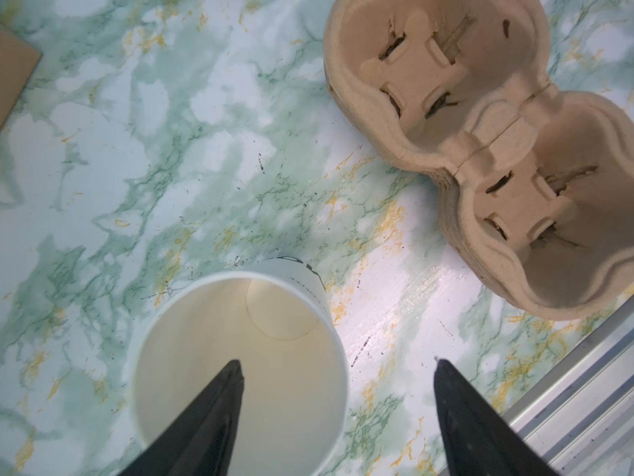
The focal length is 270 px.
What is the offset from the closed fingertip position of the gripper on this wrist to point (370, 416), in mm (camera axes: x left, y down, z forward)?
(-40, 93, 129)

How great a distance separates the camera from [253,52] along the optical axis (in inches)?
7.86

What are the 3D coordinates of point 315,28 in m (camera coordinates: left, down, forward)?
(0.001, -0.150, 0.196)

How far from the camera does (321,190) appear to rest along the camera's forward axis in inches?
8.22

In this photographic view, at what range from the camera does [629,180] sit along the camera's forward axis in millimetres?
134

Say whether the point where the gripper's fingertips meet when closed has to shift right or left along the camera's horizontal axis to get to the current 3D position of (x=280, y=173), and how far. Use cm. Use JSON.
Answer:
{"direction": "left", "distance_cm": 3.4}

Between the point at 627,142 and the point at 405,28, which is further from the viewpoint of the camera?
the point at 405,28

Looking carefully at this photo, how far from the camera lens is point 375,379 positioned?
22.3 cm

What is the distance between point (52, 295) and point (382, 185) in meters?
0.273

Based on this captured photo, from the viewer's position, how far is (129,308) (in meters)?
0.224

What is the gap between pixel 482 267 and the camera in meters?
0.147

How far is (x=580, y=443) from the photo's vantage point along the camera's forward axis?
22.0 cm

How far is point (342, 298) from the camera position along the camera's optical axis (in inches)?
8.55

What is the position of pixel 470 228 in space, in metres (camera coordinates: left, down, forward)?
(-0.084, -0.005, 0.140)

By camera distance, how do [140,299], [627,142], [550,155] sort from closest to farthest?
[627,142] → [550,155] → [140,299]

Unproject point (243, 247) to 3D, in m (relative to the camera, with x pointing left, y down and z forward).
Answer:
(0.057, 0.006, 0.216)

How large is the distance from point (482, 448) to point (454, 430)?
1.6 centimetres

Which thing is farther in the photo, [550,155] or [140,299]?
[140,299]

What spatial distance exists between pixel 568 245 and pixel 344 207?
0.482 feet

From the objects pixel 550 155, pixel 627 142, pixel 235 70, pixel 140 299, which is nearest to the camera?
pixel 627 142

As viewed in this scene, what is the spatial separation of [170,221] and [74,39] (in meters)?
0.144

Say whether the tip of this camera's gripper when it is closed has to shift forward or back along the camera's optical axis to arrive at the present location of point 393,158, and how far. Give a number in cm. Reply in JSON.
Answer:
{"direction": "forward", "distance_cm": 4.9}

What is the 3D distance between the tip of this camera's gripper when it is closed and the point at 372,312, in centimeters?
12.7

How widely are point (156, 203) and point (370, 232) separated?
0.556 feet

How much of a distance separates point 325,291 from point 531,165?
0.543ft

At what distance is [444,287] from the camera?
8.39 inches

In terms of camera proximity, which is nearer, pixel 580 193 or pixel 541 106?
pixel 541 106
